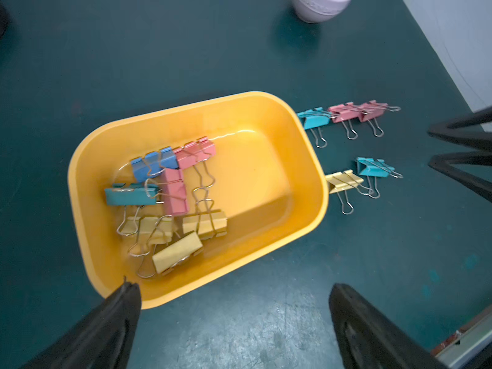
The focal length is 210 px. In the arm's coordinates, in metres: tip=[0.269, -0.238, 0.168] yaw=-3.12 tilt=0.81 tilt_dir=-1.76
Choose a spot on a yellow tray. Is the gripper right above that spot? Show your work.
Yellow tray: pixel (270, 192)
Where the gripper would land: (213, 275)
Error right in the picture ≈ 0.081 m
Error up in the picture ≈ 0.088 m
Picture right, in the arm's axes = (cos(yaw), sin(yaw)) = (cos(-3.12), sin(-3.12)) = (-1.000, -0.022)
Picture up, in the arm's axes = (-sin(yaw), cos(yaw)) = (0.022, -1.000)
Move = error right × picture right + error up × picture up = 0.081 × (-1.000, -0.022) + 0.088 × (0.022, -1.000) = (-0.079, -0.090) m
Goal = tip + move = (0.269, -0.238) + (-0.079, -0.090) = (0.190, -0.328) m
Distance to move = √((-0.079)² + (-0.090)²) = 0.120 m
Lined up (within 0.02 m)? 0.120 ≥ 0.02, so no
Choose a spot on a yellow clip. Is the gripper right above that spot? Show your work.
Yellow clip: pixel (188, 246)
Where the gripper would land: (213, 275)
Error right in the picture ≈ -0.023 m
Error up in the picture ≈ 0.022 m
Picture right, in the arm's axes = (cos(yaw), sin(yaw)) = (cos(-3.12), sin(-3.12)) = (-1.000, -0.022)
Picture up, in the arm's axes = (-sin(yaw), cos(yaw)) = (0.022, -1.000)
Move = error right × picture right + error up × picture up = -0.023 × (-1.000, -0.022) + 0.022 × (0.022, -1.000) = (0.023, -0.021) m
Goal = tip + move = (0.269, -0.238) + (0.023, -0.021) = (0.292, -0.259) m
Distance to move = √(0.023² + (-0.021)²) = 0.031 m
Lined up (within 0.02 m)? 0.031 ≥ 0.02, so no
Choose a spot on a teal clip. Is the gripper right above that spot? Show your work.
Teal clip: pixel (124, 195)
Where the gripper would land: (213, 275)
Error right in the picture ≈ -0.092 m
Error up in the picture ≈ 0.072 m
Picture right, in the arm's axes = (cos(yaw), sin(yaw)) = (cos(-3.12), sin(-3.12)) = (-1.000, -0.022)
Picture up, in the arm's axes = (-sin(yaw), cos(yaw)) = (0.022, -1.000)
Move = error right × picture right + error up × picture up = -0.092 × (-1.000, -0.022) + 0.072 × (0.022, -1.000) = (0.094, -0.070) m
Goal = tip + move = (0.269, -0.238) + (0.094, -0.070) = (0.363, -0.308) m
Distance to move = √(0.094² + (-0.070)²) = 0.117 m
Lined up (within 0.02 m)? 0.117 ≥ 0.02, so no
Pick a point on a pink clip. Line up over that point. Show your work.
Pink clip: pixel (198, 150)
Where the gripper would land: (213, 275)
Error right in the picture ≈ -0.017 m
Error up in the picture ≈ 0.129 m
Picture right, in the arm's axes = (cos(yaw), sin(yaw)) = (cos(-3.12), sin(-3.12)) = (-1.000, -0.022)
Picture up, in the arm's axes = (-sin(yaw), cos(yaw)) = (0.022, -1.000)
Move = error right × picture right + error up × picture up = -0.017 × (-1.000, -0.022) + 0.129 × (0.022, -1.000) = (0.020, -0.129) m
Goal = tip + move = (0.269, -0.238) + (0.020, -0.129) = (0.289, -0.367) m
Distance to move = √(0.020² + (-0.129)²) = 0.131 m
Lined up already (within 0.02 m)? 0.131 ≥ 0.02, so no
